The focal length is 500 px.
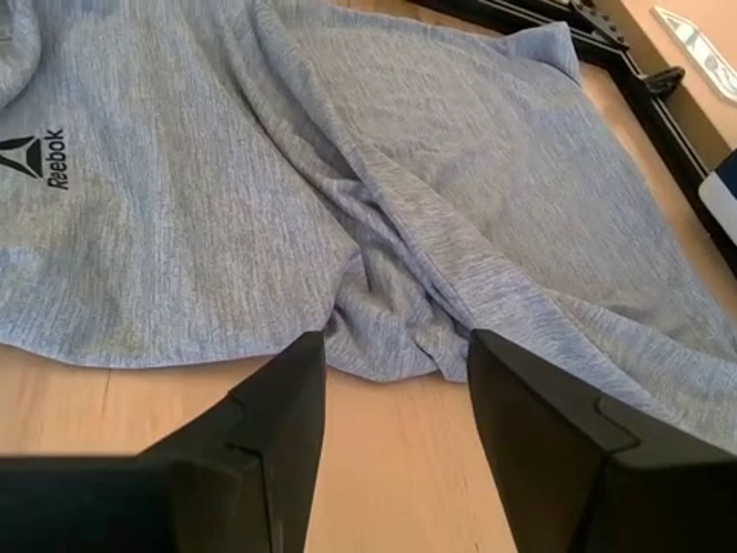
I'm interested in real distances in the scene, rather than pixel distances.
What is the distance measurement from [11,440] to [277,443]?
14.7cm

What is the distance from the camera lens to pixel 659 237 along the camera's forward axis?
0.37m

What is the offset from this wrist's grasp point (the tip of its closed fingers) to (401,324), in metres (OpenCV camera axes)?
(0.009, 0.003, 0.120)

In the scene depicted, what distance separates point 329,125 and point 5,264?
165 mm

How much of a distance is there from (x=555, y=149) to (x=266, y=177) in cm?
25.1

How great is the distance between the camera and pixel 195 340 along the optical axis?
0.19m

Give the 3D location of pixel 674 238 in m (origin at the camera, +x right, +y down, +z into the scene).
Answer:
(0.225, -0.028, 0.374)

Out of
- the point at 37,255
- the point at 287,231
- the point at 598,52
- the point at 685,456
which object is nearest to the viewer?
the point at 685,456

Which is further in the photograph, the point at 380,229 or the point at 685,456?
the point at 380,229

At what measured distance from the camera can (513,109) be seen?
1.332ft

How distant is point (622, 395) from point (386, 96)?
0.780 feet

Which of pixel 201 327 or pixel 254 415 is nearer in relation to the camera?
pixel 254 415

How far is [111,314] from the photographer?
186 mm

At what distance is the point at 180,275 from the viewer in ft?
0.67

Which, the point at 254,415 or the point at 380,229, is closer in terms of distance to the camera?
the point at 254,415

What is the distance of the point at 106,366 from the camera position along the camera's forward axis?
0.588 feet

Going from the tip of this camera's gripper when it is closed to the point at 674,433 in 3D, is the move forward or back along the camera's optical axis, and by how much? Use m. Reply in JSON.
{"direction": "back", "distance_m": 0.044}

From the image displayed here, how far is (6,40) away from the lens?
22.7cm

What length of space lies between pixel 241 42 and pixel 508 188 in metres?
0.19

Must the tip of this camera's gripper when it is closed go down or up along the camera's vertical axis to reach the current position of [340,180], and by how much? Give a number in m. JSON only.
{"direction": "up", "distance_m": 0.069}

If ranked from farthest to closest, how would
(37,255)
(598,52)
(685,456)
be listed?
(598,52) > (37,255) > (685,456)

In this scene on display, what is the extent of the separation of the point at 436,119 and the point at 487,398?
294 mm

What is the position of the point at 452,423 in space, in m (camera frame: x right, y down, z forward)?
(0.038, 0.068, 0.233)

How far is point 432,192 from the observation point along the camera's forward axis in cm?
28.6

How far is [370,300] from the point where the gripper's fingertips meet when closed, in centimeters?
12.8

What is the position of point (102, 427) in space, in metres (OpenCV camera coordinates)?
(-0.094, 0.053, 0.171)

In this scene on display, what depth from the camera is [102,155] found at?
8.65 inches
